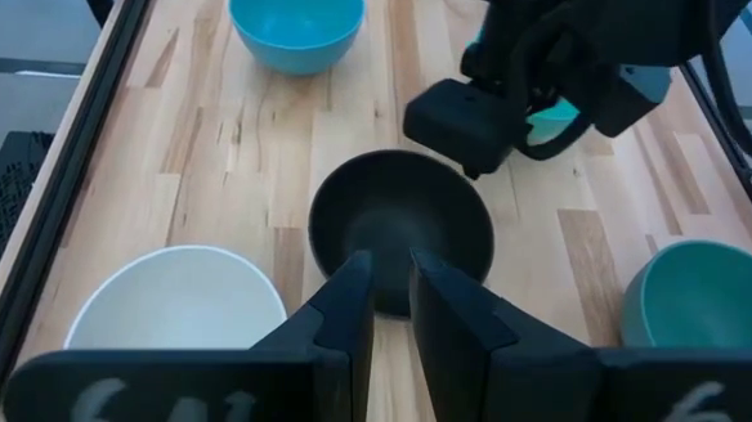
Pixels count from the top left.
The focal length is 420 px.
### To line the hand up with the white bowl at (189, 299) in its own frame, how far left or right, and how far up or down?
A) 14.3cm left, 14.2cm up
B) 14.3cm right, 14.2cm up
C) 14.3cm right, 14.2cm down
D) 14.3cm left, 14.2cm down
D

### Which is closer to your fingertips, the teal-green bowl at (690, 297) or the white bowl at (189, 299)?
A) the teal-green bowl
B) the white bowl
B

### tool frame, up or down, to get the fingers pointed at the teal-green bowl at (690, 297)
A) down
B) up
A

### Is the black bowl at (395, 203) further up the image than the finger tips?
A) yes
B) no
A

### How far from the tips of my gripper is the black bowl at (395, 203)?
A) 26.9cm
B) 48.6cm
A

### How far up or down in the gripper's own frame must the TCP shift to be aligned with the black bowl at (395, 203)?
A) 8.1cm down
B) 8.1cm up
A

